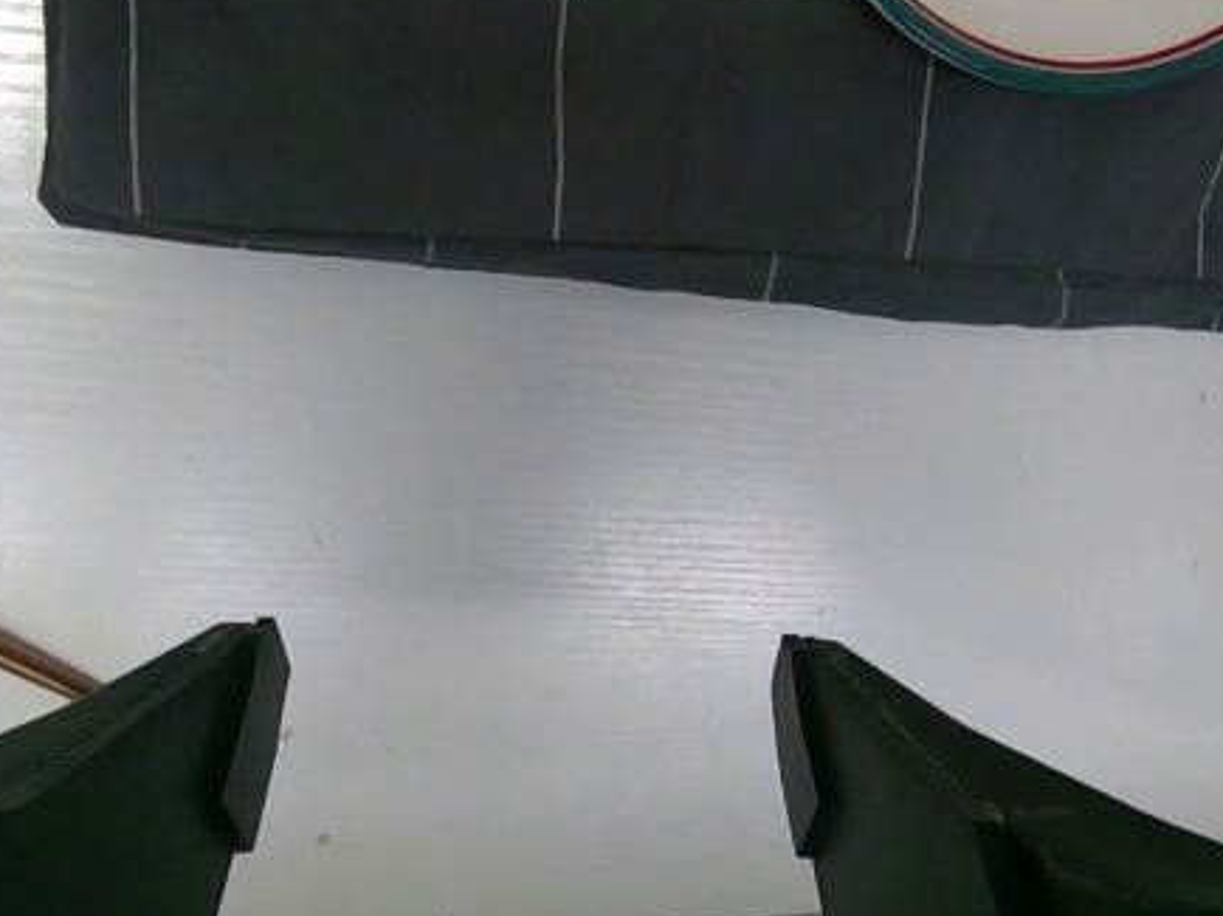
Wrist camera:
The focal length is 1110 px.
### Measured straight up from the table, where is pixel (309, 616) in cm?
0.0

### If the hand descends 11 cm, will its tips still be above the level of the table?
yes

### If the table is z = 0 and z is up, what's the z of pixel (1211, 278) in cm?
1.5

